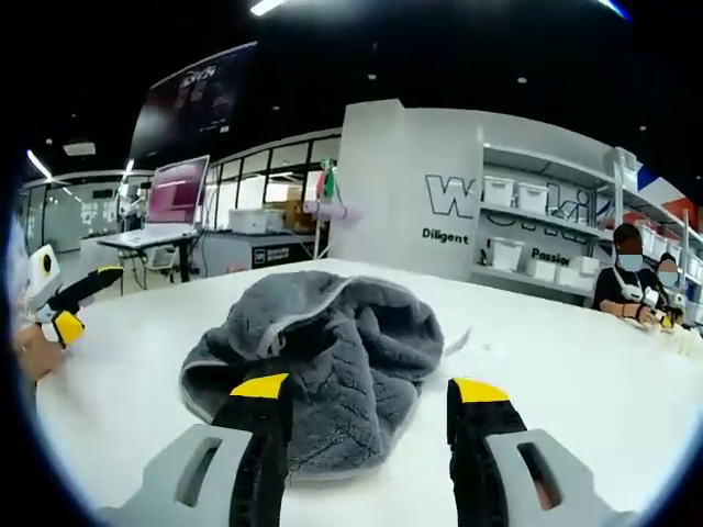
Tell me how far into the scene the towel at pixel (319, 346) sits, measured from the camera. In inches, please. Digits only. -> 8.1
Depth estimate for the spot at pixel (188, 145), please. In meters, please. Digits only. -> 0.481
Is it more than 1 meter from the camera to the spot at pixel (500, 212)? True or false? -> true
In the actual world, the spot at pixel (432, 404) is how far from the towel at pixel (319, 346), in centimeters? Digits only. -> 14.1
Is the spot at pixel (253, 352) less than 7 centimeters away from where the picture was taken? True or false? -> false
